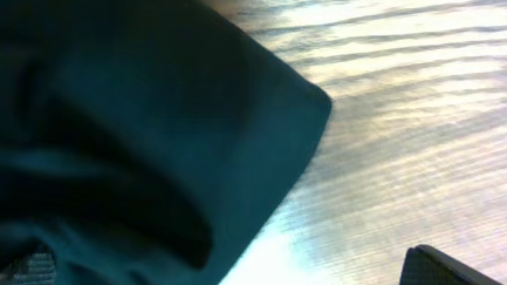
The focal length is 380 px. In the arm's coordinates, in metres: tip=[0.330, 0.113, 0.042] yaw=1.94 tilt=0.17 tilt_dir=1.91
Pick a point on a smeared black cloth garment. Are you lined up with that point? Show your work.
Smeared black cloth garment: at (86, 124)
Going straight down, the gripper lands at: (204, 163)
Offset right in the picture ≈ -0.040 m
Offset up in the picture ≈ 0.019 m
Picture right, in the arm's axes = (cos(yaw), sin(yaw)) = (cos(1.94), sin(1.94)) = (-0.361, 0.933)
Picture up, in the arm's axes = (-sin(yaw), cos(yaw)) = (-0.933, -0.361)
Move = offset right * picture right + offset up * picture up = -0.040 * (-0.361, 0.933) + 0.019 * (-0.933, -0.361) = (-0.003, -0.044) m
New position = tip + move = (0.330, 0.113) + (-0.003, -0.044) = (0.327, 0.069) m
Distance to move = sqrt((-0.003)^2 + (-0.044)^2) = 0.044 m
Lined up (within 0.02 m)? 0.044 >= 0.02, so no
